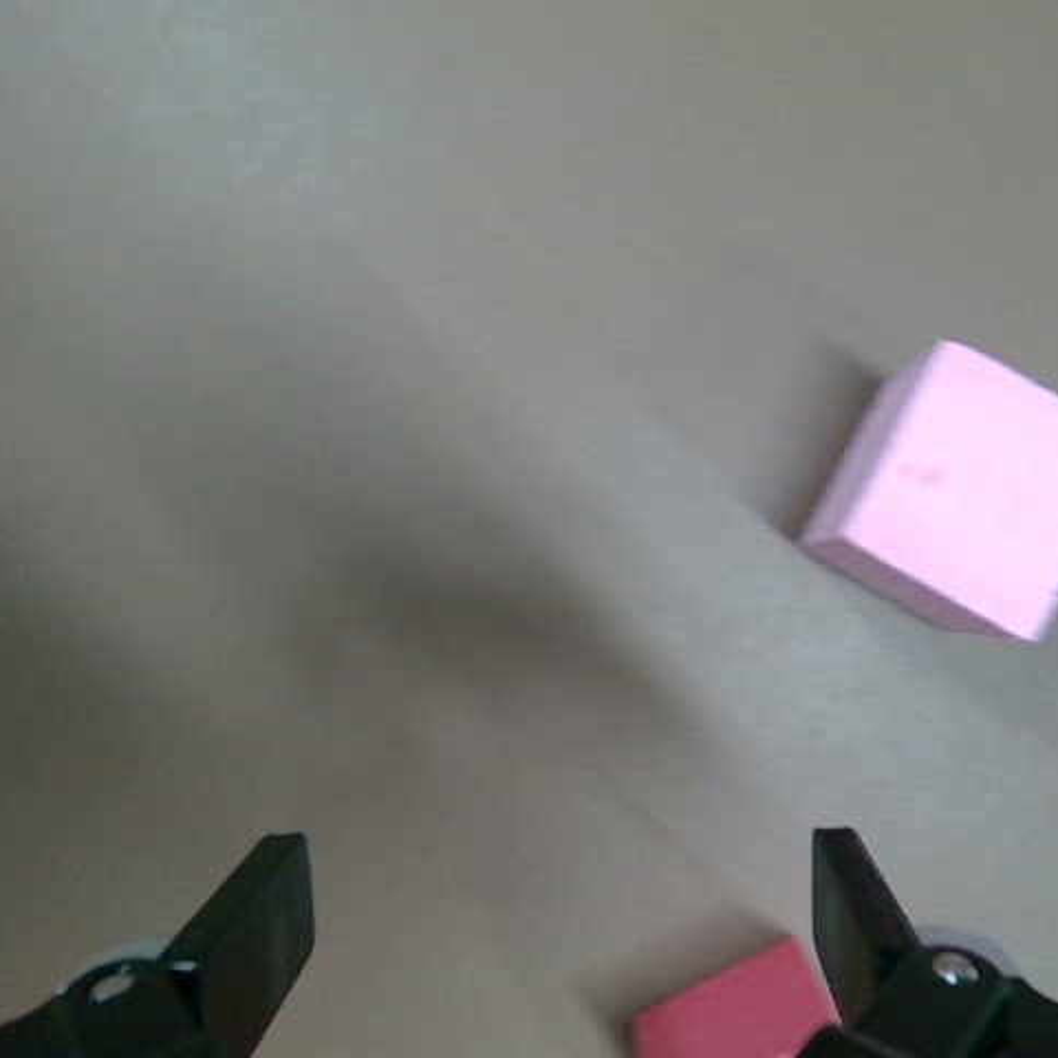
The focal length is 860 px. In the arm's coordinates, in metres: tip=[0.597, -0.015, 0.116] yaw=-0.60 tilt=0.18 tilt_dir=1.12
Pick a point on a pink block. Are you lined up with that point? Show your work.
Pink block: pixel (763, 1008)
Going straight down, the gripper lands at: (595, 732)
Error right in the image ≈ 0.049 m
Error up in the image ≈ -0.074 m
Image right, in the arm's axes = (cos(yaw), sin(yaw)) = (cos(-0.60), sin(-0.60)) = (0.825, -0.565)
Image up, in the arm's axes = (-sin(yaw), cos(yaw)) = (0.565, 0.825)
Move = error right × image right + error up × image up = 0.049 × (0.825, -0.565) + (-0.074) × (0.565, 0.825) = (-0.001, -0.089) m
Target = tip + move = (0.597, -0.015) + (-0.001, -0.089) = (0.596, -0.104) m
Distance to move = √((-0.001)² + (-0.089)²) = 0.089 m
Lined up (within 0.02 m)? 0.089 ≥ 0.02, so no
